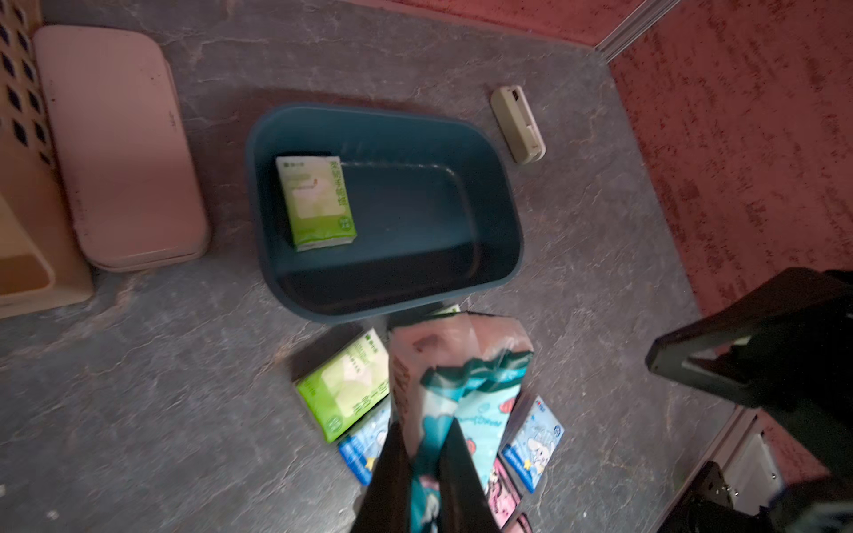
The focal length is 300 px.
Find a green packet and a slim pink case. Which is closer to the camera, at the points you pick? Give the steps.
Green packet: at (344, 387), depth: about 23.7 cm
Slim pink case: at (111, 97), depth: about 20.9 cm
Depths: 20.9 < 23.7
Closer to the camera: slim pink case
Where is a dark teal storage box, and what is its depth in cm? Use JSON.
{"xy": [436, 247], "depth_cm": 33.4}
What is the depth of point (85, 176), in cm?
19.4
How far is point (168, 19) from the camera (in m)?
0.26
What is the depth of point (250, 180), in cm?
20.4
